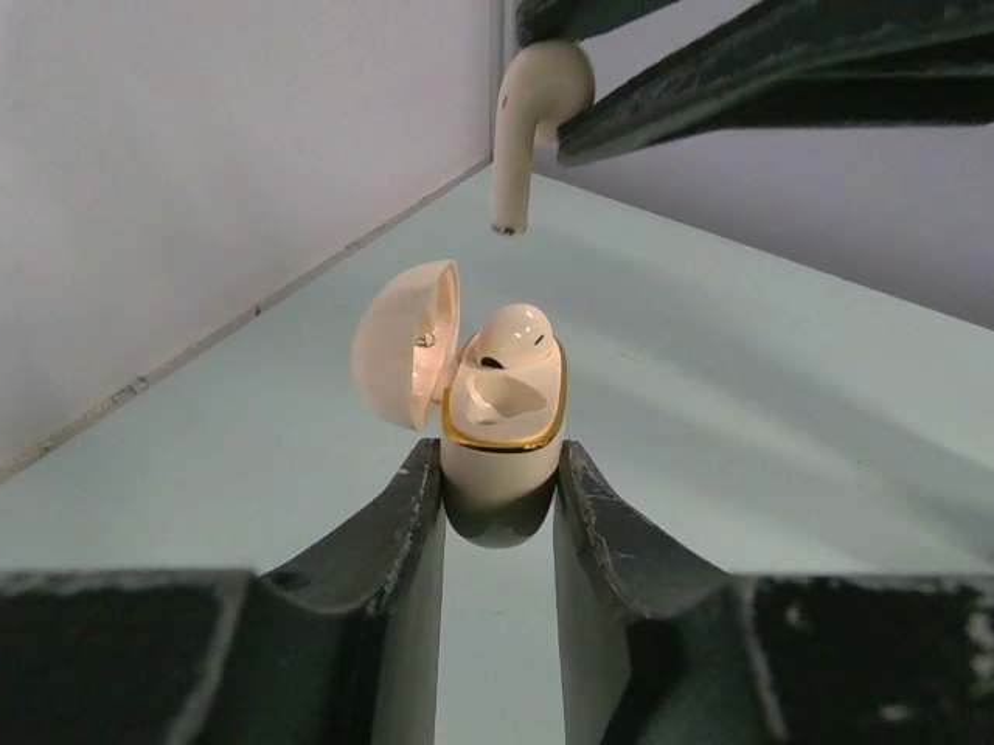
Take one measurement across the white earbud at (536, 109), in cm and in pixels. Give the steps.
Actual size ~ 2.7 cm
Edge pixels: (492, 195), (572, 42)
Size in pixels = sqrt((572 - 492)**2 + (195 - 42)**2) = 173 px
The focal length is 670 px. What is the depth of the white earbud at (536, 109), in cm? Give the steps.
Depth = focal length * actual size / size in pixels = 670 * 2.7 / 173 = 10.5 cm
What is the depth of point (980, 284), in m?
0.682
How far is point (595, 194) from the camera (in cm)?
81.8
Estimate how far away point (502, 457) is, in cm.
11.5
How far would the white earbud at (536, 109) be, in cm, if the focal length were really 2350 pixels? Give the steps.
Depth = focal length * actual size / size in pixels = 2350 * 2.7 / 173 = 36.7 cm
